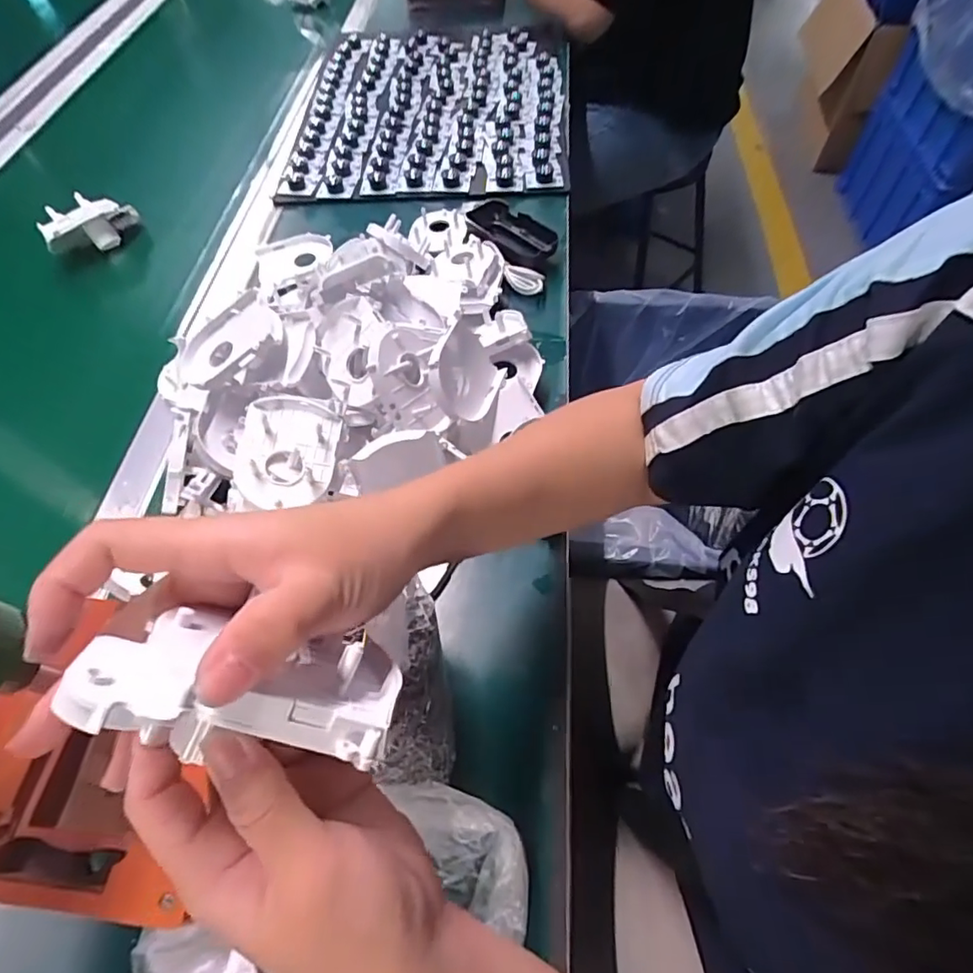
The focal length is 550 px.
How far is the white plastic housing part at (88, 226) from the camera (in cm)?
62.6
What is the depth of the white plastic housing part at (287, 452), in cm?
38.4
